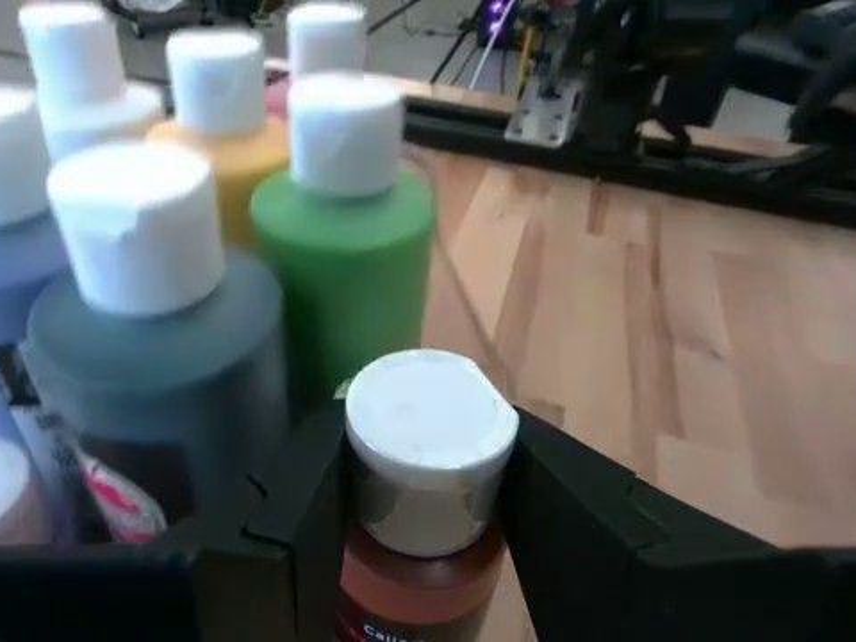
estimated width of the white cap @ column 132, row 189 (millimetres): 25
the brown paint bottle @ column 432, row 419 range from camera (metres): 0.09
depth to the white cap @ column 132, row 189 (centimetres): 9
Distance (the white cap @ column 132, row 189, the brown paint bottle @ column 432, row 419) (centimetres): 6
